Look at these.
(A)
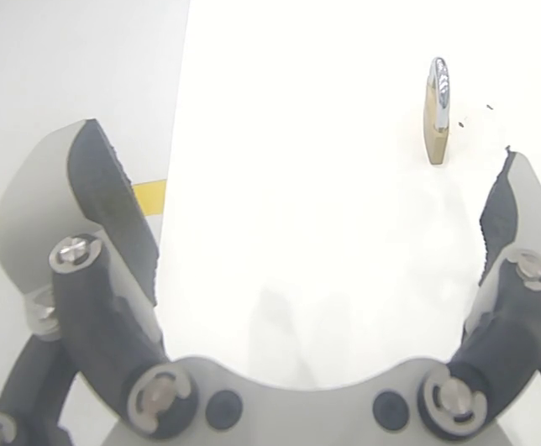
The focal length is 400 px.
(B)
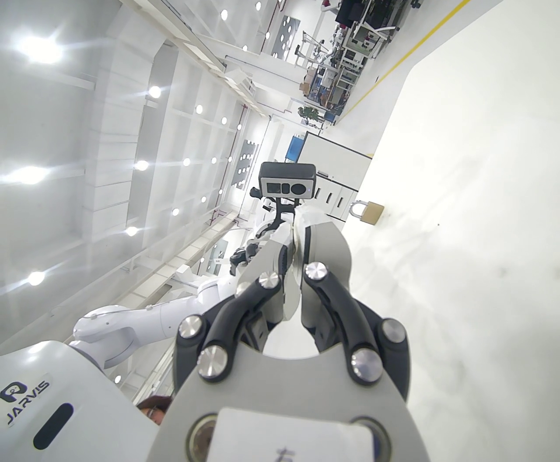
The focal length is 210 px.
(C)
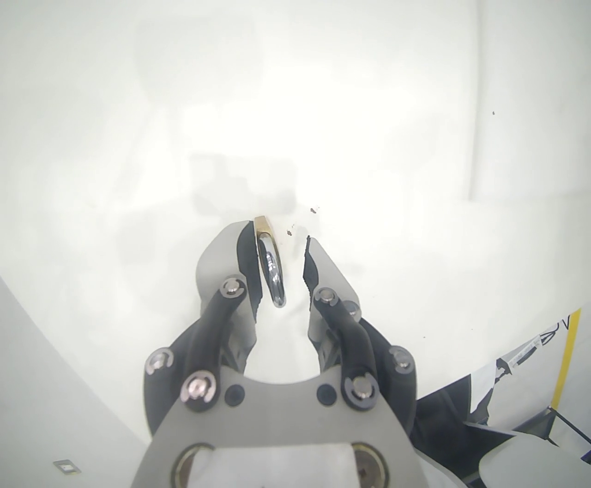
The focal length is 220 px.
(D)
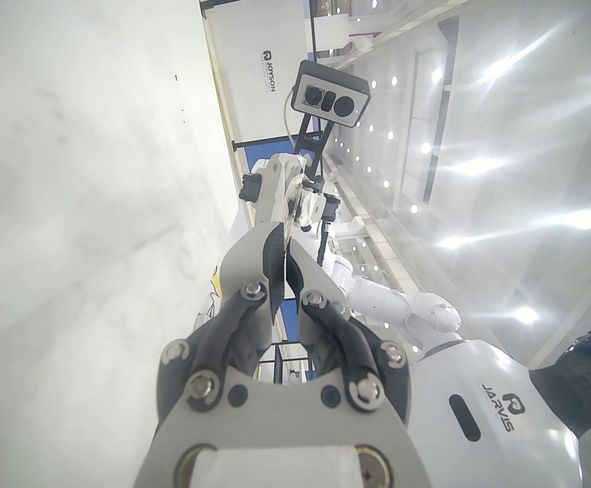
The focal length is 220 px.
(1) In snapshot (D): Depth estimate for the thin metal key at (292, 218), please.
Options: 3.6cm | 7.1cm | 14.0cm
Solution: 14.0cm
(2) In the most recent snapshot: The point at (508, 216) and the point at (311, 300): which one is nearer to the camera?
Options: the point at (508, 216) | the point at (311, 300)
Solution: the point at (311, 300)
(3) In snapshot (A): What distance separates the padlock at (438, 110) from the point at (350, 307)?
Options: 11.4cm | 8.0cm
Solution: 11.4cm
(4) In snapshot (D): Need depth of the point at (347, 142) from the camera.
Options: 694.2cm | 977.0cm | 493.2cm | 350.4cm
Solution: 694.2cm
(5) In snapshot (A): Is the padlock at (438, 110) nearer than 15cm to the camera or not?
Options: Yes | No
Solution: No
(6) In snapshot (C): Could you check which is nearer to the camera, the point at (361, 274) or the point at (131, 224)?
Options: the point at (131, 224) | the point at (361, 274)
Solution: the point at (131, 224)
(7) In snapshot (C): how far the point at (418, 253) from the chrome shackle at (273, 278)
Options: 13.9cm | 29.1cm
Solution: 13.9cm
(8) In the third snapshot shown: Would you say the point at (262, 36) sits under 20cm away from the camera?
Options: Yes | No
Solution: Yes
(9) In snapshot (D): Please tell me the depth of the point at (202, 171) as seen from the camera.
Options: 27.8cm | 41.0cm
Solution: 41.0cm
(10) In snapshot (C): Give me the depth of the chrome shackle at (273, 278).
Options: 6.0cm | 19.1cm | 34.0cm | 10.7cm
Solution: 10.7cm
